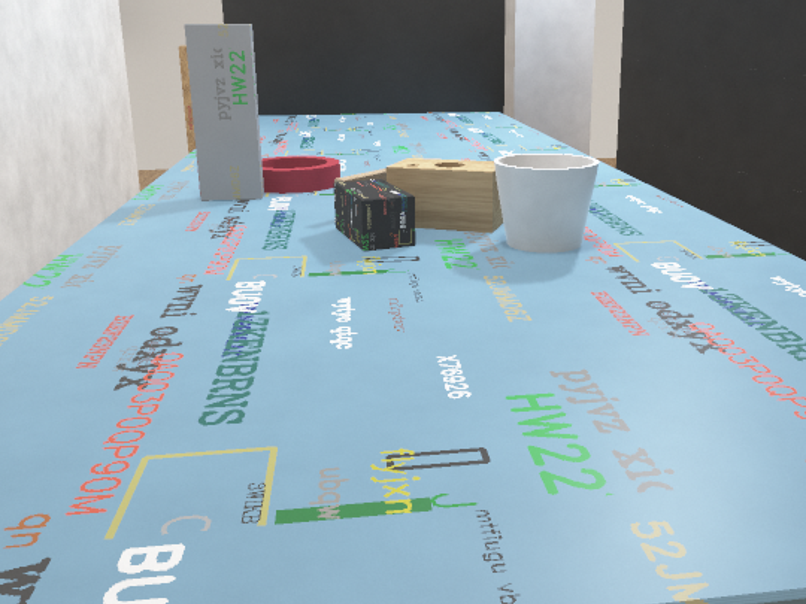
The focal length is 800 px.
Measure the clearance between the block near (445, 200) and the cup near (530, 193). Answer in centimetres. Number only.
1.3
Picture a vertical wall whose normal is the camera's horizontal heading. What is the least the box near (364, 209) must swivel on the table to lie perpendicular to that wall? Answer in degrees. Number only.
19
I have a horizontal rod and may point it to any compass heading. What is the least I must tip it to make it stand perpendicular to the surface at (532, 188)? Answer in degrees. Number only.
9
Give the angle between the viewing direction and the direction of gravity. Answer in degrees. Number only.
71
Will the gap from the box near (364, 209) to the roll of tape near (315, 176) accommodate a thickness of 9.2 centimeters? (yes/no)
yes
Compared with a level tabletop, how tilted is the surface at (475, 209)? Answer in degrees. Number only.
90
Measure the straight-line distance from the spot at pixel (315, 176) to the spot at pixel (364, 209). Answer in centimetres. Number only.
25.5
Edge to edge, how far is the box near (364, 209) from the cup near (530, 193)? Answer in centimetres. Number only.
6.4
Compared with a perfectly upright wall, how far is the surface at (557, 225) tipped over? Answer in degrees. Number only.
10
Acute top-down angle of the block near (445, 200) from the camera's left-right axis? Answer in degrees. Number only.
21
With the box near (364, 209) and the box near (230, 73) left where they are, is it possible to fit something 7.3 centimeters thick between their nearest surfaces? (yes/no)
yes
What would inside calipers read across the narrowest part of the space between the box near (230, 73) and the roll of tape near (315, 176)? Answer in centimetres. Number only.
0.9
